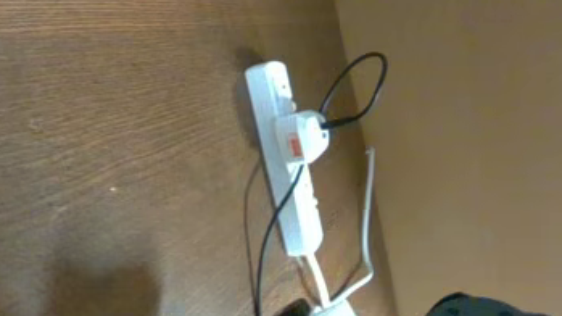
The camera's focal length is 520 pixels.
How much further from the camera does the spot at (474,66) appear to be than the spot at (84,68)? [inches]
20.1 inches
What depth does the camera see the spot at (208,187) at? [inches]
17.3 inches
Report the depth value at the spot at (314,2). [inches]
31.3 inches
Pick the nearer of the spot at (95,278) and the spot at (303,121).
the spot at (95,278)
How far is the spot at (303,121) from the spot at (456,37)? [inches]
17.1 inches
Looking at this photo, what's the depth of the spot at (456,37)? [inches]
33.1 inches
